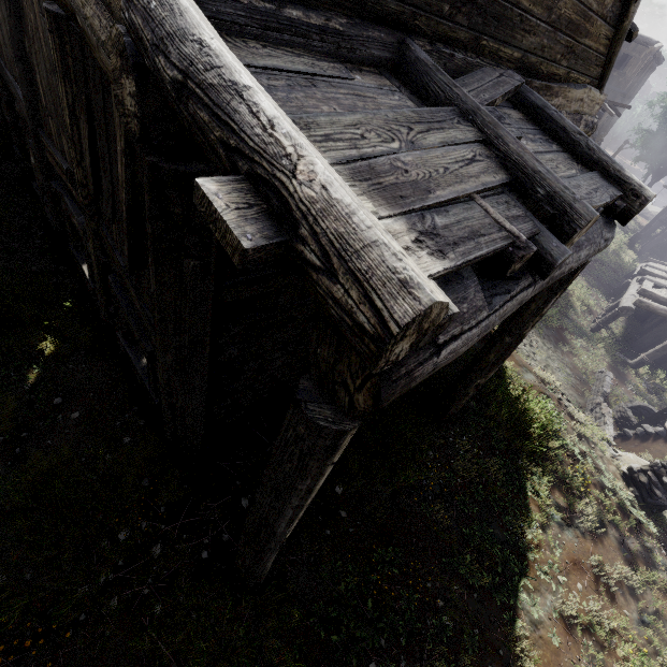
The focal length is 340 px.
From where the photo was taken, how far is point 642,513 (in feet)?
22.6

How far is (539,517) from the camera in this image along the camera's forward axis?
6.33 meters

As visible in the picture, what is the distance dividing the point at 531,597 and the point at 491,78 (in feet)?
23.7

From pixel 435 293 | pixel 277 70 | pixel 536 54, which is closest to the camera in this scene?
pixel 435 293

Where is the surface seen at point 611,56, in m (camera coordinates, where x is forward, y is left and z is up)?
(5.85, -4.71, 4.70)

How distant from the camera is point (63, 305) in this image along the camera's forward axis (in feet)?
20.9

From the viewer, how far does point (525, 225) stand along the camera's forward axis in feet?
8.25

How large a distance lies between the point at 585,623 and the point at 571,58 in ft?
28.6

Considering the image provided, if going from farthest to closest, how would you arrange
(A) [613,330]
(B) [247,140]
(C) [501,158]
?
(A) [613,330] > (C) [501,158] > (B) [247,140]

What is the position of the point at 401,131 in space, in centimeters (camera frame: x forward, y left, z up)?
(236, -46, 139)

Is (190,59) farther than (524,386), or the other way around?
(524,386)

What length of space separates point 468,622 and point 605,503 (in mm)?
4043

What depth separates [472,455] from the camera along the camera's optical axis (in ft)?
22.3

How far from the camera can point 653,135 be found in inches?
1295

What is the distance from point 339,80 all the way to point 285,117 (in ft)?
4.14

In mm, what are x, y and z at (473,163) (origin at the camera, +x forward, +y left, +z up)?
(2556, -1034, 1262)

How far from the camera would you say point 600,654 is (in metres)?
5.15

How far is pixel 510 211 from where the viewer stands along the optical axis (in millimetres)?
2536

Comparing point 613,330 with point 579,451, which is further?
point 613,330

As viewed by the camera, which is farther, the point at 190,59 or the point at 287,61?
the point at 287,61

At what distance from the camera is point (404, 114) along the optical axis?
2.50 m

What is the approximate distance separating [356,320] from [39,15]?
5.34 meters

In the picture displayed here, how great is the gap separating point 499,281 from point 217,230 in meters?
2.00
